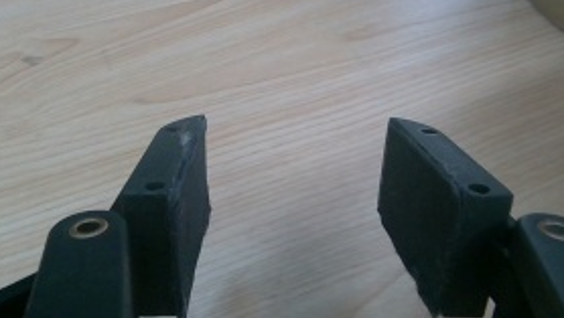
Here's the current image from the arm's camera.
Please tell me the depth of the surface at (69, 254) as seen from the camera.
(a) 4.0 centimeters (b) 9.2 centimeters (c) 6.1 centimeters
(c)
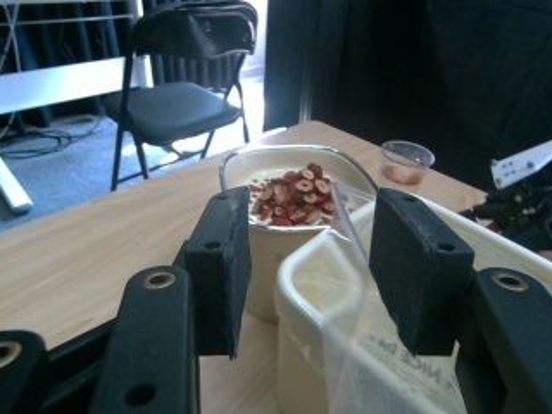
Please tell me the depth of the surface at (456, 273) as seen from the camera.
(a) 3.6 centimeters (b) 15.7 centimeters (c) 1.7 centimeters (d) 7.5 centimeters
(d)
